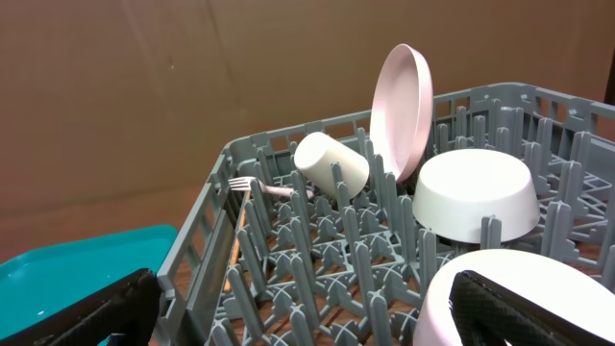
left or right for the small white bowl at x=475, y=185
Answer: right
In the direction the fingers point, how far is the small white bowl at x=475, y=185 ahead of the jaws?
Answer: roughly 0.184 metres
